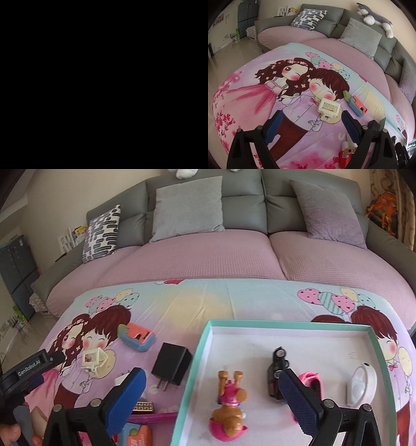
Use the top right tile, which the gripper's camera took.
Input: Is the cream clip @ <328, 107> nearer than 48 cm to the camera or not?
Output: yes
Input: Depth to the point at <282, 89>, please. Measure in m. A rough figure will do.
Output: 0.22 m
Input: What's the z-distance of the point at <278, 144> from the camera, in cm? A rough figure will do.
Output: 13 cm
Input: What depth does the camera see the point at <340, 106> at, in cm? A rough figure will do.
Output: 22 cm
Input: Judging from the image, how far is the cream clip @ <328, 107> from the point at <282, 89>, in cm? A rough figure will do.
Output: 14 cm
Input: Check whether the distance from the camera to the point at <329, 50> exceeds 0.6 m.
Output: no
